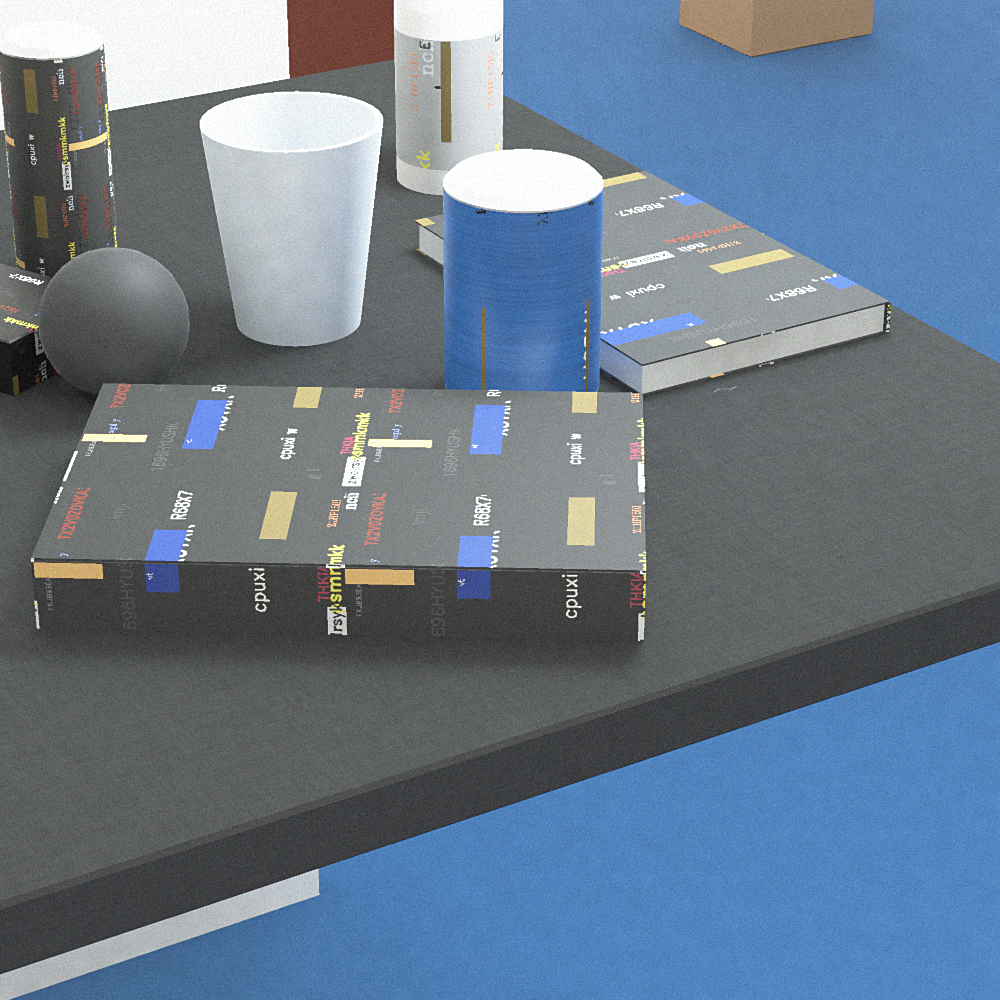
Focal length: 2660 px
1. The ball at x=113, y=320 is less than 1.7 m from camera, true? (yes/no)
yes
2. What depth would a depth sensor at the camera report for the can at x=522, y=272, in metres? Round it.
about 1.2 m
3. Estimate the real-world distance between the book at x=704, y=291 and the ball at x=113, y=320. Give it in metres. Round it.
about 0.3 m
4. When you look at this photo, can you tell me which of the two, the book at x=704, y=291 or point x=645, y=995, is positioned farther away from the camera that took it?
point x=645, y=995
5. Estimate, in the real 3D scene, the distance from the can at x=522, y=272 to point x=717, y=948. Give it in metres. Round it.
about 1.1 m
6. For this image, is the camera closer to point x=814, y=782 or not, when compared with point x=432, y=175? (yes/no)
no
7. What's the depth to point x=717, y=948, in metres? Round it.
about 2.2 m
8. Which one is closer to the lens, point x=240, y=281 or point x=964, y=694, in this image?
point x=240, y=281
